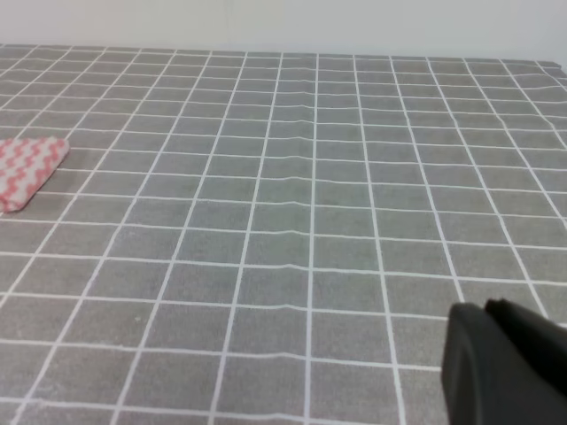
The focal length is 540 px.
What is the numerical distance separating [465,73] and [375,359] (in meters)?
0.46

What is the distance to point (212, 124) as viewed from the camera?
0.52 meters

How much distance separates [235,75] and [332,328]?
1.282ft

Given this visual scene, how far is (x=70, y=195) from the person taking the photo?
409 mm

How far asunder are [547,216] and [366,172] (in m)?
0.14

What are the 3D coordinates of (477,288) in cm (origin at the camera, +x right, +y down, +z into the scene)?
(12.8, 3.8, 34.1)

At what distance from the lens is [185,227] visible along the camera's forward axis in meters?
0.38

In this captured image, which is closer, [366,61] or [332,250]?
[332,250]

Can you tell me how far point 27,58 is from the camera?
632mm

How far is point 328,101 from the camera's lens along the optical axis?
56.6 cm

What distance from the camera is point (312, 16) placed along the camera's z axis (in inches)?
25.96

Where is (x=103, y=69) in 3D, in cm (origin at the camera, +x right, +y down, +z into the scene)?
(-19.3, -18.0, 61.6)

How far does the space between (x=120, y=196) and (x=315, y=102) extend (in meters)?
0.25

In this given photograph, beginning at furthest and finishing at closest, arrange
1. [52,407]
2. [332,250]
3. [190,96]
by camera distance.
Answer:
[190,96], [332,250], [52,407]

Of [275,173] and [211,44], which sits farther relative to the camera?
[211,44]

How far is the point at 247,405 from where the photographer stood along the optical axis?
26.6 centimetres

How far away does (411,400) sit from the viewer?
272 mm
